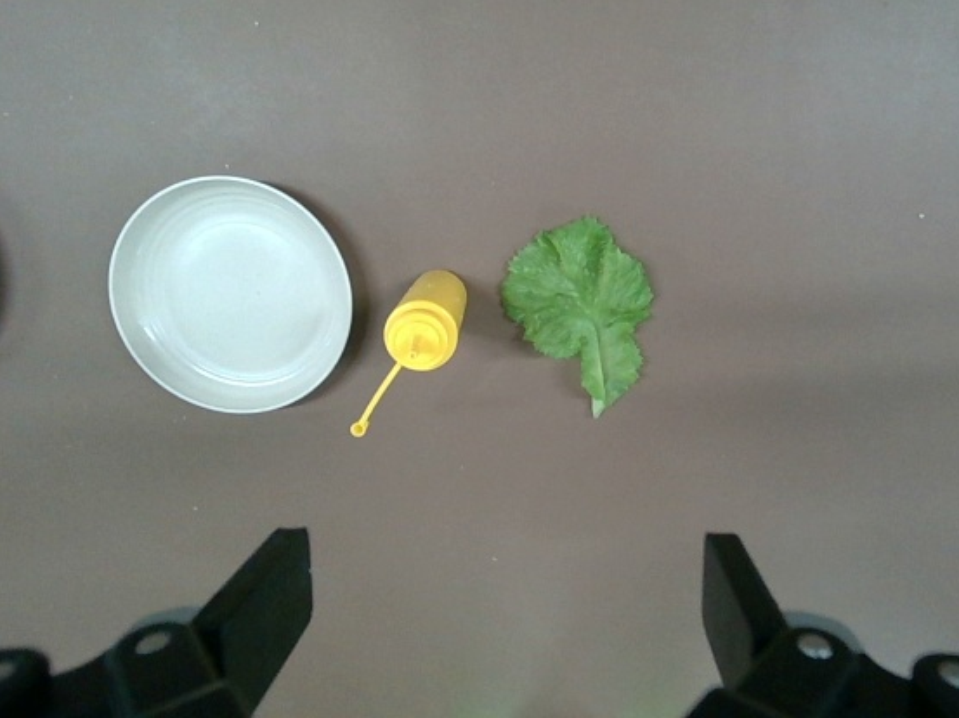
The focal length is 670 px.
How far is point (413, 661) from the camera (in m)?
0.650
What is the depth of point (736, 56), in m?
0.536
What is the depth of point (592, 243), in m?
0.544
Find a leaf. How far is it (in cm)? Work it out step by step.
Pixel: (578, 293)
Endpoints: (530, 241), (641, 366)
Span in pixels = √((641 - 530)² + (366 - 241)²) = 167 px
Physical span ≈ 13.9 cm
Distance = focal length × physical span / span in pixels = 670 × 13.9 / 167 = 55.8 cm
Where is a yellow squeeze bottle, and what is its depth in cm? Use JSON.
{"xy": [424, 323], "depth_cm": 43.0}
